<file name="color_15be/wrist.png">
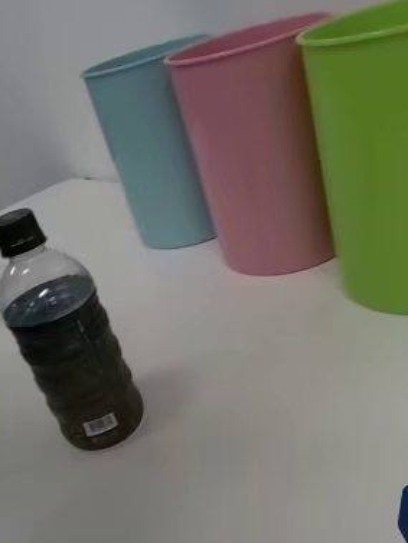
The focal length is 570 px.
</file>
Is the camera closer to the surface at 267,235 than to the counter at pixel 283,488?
no
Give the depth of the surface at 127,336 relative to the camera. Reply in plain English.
I'd say 569 mm.
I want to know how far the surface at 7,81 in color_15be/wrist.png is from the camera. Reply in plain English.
It's roughly 1236 mm from the lens.
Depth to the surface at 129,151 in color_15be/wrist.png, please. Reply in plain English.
686 mm or so.
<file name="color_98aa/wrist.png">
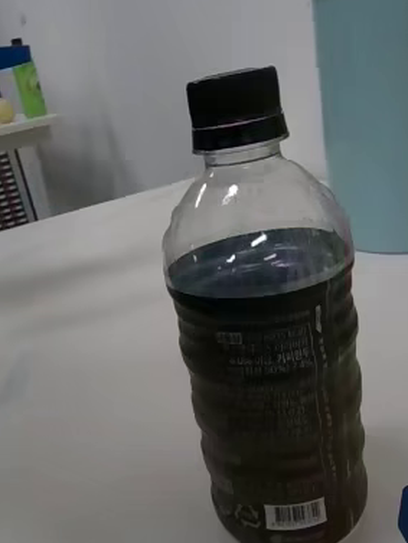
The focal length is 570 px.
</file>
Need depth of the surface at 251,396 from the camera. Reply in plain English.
Looks like 194 mm.
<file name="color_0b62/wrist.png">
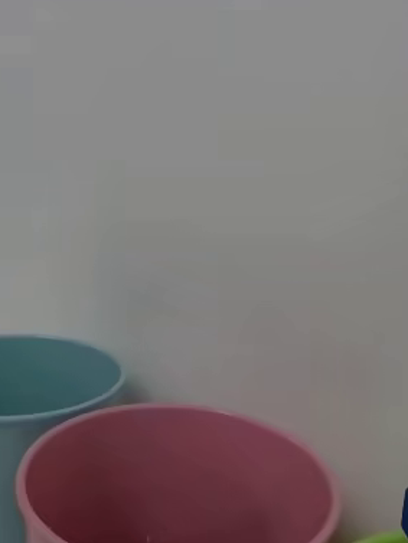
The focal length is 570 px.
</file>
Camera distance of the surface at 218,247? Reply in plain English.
It's roughly 383 mm from the lens.
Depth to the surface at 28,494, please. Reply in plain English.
I'd say 264 mm.
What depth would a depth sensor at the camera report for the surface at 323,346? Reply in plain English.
The surface at 323,346 sits about 335 mm away.
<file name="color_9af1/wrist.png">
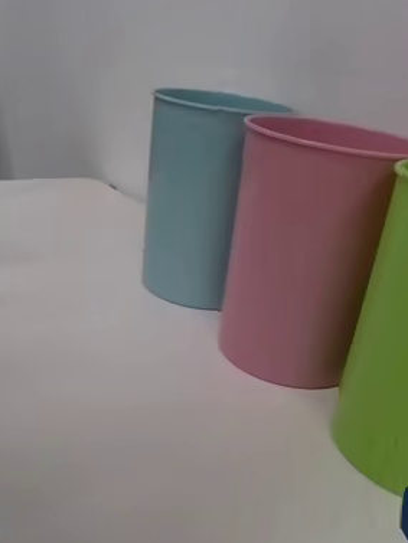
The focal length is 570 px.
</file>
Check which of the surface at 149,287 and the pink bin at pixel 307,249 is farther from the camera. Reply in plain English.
My answer is the surface at 149,287.
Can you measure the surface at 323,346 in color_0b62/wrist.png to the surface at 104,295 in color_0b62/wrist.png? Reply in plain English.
Roughly 208 mm.
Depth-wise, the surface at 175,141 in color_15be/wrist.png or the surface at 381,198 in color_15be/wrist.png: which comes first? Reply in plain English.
The nearer one is the surface at 381,198 in color_15be/wrist.png.
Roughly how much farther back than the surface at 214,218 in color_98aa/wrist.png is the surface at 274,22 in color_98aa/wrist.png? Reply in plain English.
My estimate is 662 mm.
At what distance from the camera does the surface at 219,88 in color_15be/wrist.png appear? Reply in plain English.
Roughly 523 mm.
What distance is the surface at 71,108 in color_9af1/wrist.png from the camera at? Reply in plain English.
Roughly 1230 mm.
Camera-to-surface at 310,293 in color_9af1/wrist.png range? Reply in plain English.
491 mm.
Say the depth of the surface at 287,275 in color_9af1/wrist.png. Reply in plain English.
It's about 492 mm away.
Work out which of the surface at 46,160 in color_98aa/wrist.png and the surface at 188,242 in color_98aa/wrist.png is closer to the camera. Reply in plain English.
That's the surface at 188,242 in color_98aa/wrist.png.
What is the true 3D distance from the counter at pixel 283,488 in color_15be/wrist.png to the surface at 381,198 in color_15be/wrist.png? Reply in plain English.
approx 232 mm
